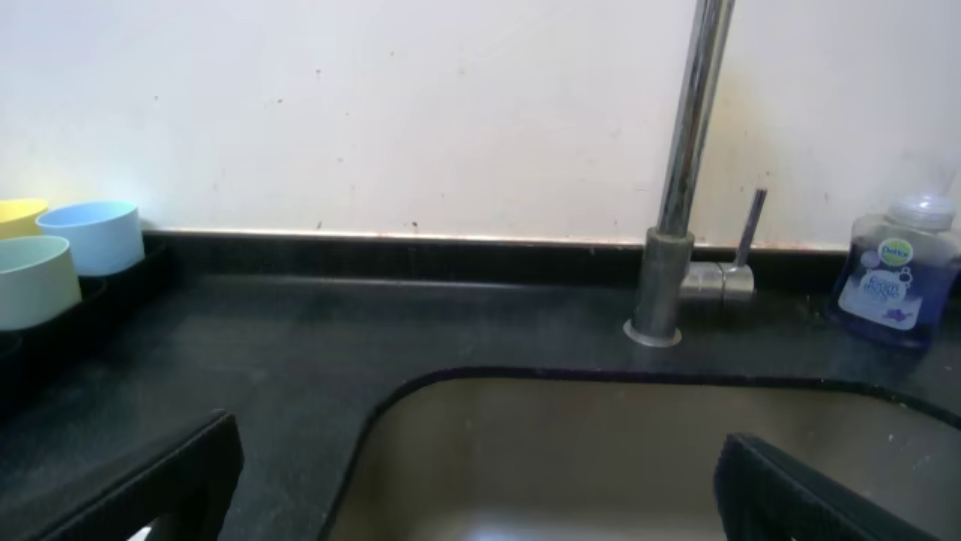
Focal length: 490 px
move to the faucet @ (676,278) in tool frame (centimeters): 15.0 to the right, then 10.9 down, then 27.2 forward
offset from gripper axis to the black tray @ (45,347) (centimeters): 31.9 to the left, then 13.8 down
